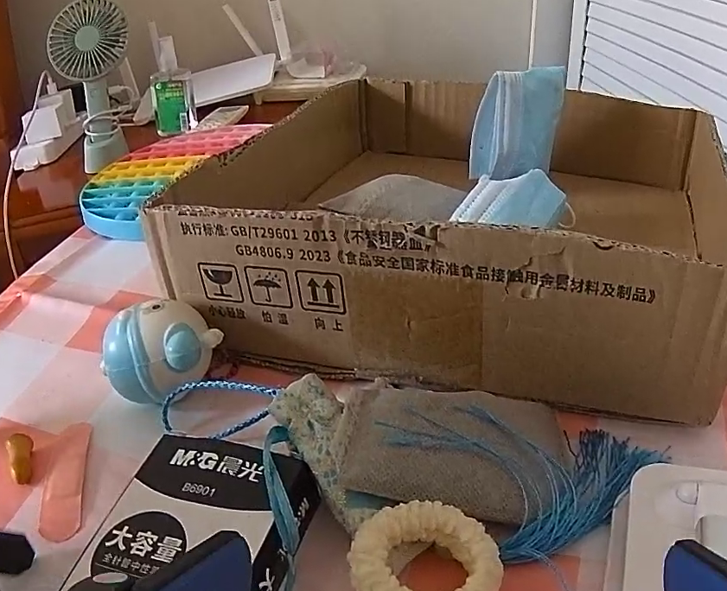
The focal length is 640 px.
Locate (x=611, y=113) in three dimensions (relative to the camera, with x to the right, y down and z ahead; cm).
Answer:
(16.6, -13.1, 41.0)

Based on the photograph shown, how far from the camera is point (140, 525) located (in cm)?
19.9

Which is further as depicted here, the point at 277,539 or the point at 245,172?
the point at 245,172

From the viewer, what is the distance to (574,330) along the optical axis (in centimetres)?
22.9

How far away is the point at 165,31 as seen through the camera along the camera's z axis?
94.1 centimetres

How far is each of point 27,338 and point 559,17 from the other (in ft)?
3.044

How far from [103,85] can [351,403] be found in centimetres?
64.4

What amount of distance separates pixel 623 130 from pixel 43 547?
421 millimetres

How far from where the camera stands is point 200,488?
209 mm

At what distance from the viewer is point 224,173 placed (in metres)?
0.331

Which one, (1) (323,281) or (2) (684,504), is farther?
(1) (323,281)

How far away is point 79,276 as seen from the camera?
39.5cm

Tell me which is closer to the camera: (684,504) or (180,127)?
(684,504)

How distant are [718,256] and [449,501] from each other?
0.173 metres

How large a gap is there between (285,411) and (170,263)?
101 mm

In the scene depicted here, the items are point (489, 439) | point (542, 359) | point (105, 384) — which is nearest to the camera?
point (489, 439)

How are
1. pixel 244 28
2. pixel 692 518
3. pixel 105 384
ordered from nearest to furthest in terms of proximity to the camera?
pixel 692 518, pixel 105 384, pixel 244 28

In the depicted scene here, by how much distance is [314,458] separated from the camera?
0.703 feet

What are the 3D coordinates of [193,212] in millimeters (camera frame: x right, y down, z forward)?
(-72, -36, 264)

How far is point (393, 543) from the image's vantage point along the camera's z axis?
0.186 m

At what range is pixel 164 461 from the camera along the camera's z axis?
0.737 feet

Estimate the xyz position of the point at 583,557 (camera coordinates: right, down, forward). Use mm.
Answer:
(73, 88, 195)

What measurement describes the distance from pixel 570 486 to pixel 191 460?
137mm
